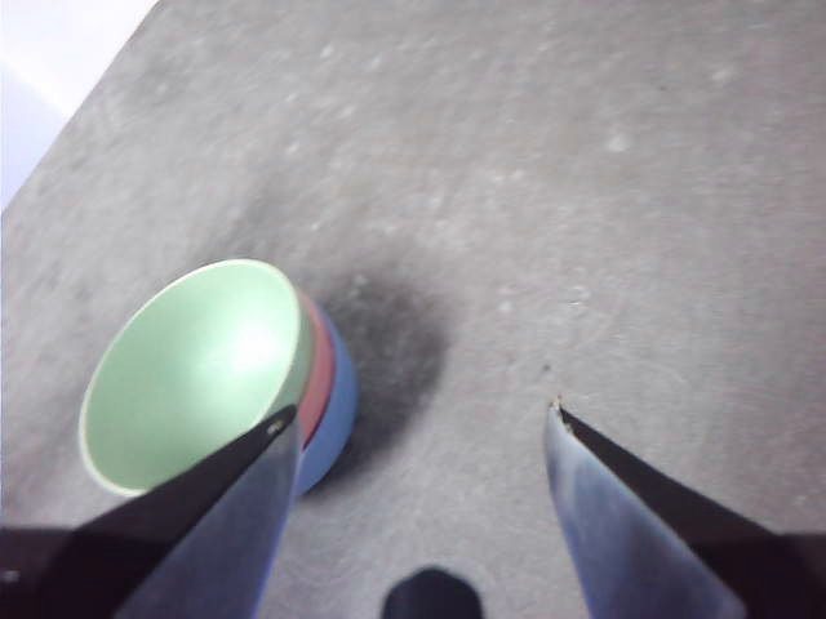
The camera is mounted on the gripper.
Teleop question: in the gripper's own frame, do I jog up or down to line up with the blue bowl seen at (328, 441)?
down
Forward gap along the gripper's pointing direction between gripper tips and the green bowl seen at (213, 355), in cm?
24.2 cm
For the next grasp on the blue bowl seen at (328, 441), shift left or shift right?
left
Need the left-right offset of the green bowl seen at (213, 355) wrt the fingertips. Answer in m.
0.141 m left
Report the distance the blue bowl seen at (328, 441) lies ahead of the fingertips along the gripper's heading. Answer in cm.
16.8 cm
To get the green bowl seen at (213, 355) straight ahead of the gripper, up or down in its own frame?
down
